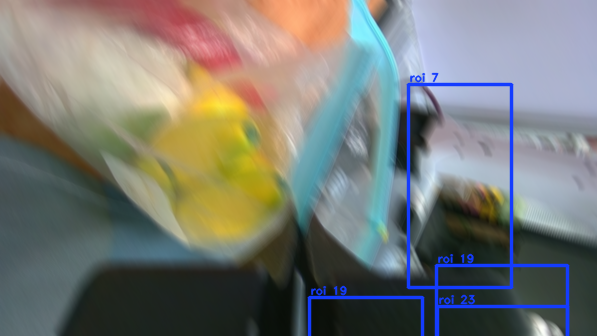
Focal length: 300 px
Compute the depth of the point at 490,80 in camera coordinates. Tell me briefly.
About 63.1 cm from the camera.
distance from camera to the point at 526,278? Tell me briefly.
It's about 362.2 cm away.
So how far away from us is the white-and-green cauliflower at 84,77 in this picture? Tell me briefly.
Somewhere near 16.9 cm.
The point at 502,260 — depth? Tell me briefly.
Maybe 309.2 cm.
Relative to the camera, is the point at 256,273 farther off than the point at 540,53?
No.
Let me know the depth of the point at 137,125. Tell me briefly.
I'd say 17.1 cm.
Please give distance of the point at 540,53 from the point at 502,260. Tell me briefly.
The distance is about 323.1 cm.
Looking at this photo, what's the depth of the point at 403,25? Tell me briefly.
It's 58.6 cm away.
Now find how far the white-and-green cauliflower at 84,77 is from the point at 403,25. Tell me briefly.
Around 57.4 cm, point to point.
